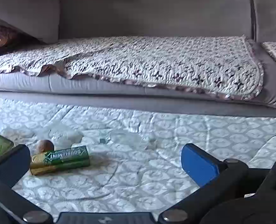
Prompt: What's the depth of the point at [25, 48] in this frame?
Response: 99.4 cm.

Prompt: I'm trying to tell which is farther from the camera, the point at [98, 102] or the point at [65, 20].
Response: The point at [65, 20].

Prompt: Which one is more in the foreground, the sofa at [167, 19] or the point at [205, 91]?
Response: The point at [205, 91].

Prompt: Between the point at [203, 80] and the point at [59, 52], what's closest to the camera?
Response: The point at [203, 80].

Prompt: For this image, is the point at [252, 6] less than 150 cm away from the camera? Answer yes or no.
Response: Yes.

